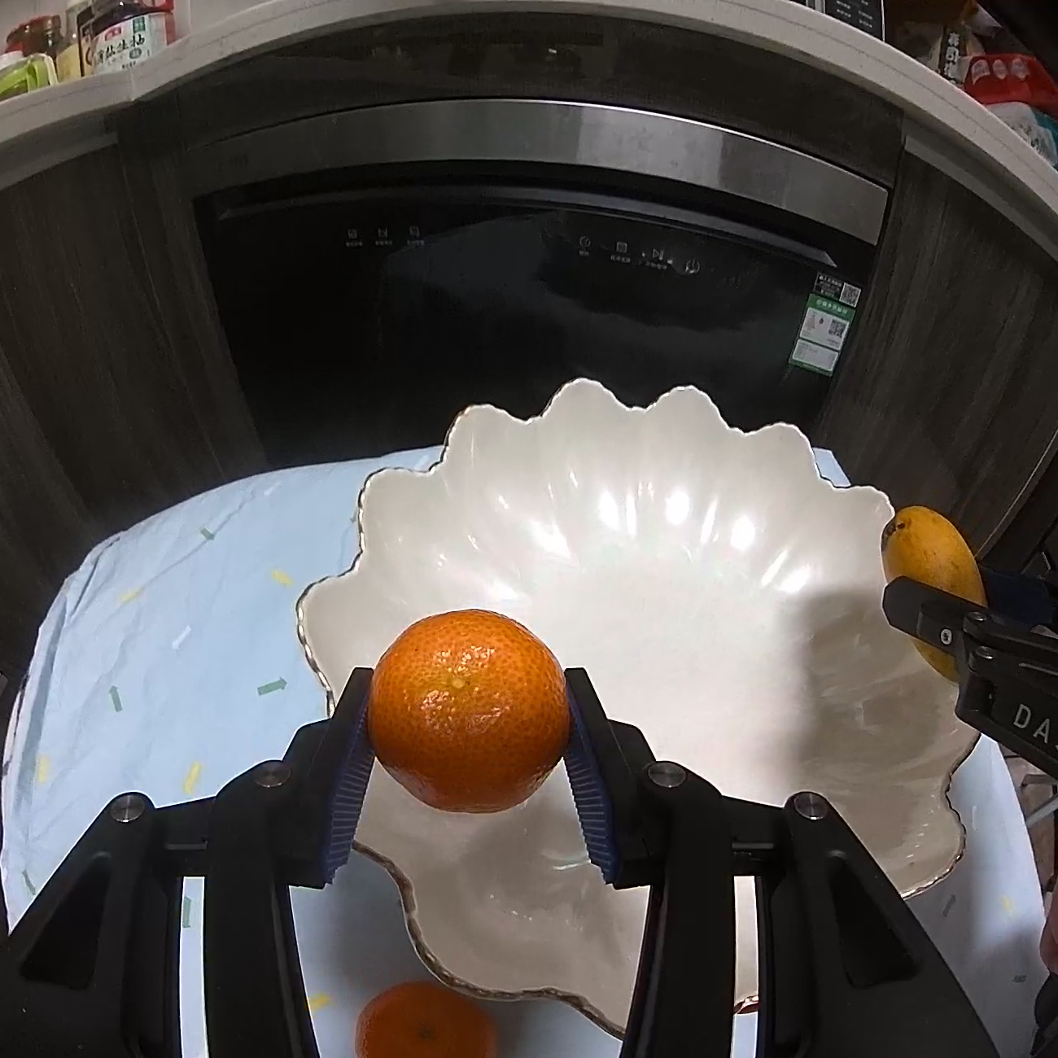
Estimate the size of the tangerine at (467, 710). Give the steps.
True size ≈ 4.0 cm
Opposite edges: (368, 710), (568, 710)
Apparent size = 568 - 368 = 200 px
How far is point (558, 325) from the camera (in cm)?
37.3
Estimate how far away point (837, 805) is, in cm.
15.1
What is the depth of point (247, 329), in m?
0.443
